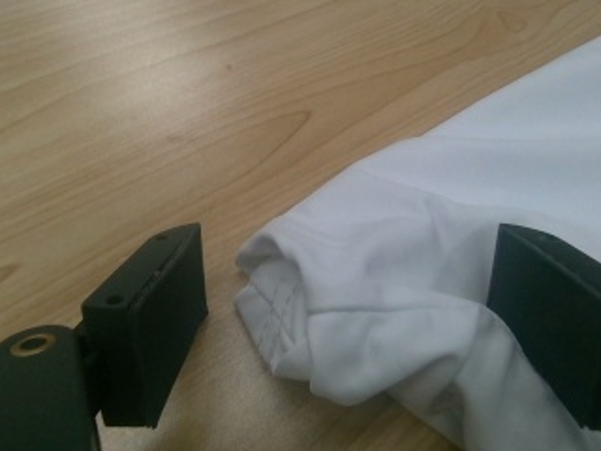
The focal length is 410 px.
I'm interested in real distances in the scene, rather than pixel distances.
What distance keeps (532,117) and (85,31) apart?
0.169 metres

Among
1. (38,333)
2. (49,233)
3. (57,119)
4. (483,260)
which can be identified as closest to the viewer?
(38,333)

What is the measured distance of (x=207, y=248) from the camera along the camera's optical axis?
0.114 metres

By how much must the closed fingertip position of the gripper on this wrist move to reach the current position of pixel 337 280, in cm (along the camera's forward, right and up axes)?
(-3.4, -0.6, -0.3)

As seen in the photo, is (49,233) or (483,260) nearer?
(483,260)

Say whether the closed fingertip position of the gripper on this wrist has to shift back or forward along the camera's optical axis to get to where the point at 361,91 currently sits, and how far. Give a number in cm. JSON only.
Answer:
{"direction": "forward", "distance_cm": 3.5}

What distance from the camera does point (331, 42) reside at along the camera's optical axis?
162mm

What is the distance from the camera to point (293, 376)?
0.280 ft

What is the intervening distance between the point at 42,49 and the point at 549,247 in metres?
0.180

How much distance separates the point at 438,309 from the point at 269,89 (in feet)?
0.334

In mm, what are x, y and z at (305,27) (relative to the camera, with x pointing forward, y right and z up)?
(167, 2, 81)

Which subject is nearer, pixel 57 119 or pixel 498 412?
pixel 498 412

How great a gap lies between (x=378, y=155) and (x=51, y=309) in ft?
0.304

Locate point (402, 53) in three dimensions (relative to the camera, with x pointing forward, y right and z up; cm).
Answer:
(15.9, 4.0, 6.8)

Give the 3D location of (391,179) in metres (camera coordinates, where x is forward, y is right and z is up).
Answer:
(0.101, 0.023, 0.011)

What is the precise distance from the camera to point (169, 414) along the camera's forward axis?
0.093 meters

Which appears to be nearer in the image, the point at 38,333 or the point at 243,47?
the point at 38,333

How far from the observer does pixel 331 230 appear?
0.089 meters

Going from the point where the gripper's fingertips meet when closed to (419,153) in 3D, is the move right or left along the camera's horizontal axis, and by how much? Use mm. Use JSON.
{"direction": "right", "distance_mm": 19}

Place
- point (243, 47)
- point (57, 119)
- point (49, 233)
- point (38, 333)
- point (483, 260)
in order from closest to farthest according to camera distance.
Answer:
point (38, 333), point (483, 260), point (49, 233), point (57, 119), point (243, 47)

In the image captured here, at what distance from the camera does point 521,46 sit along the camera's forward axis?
0.164m

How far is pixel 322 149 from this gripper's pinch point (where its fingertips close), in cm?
3.8

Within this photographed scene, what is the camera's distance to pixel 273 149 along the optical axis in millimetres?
133

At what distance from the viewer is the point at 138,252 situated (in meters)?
0.080

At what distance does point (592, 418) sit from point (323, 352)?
0.146 feet

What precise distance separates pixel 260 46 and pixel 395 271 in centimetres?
11.4

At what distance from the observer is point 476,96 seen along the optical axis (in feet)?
0.484
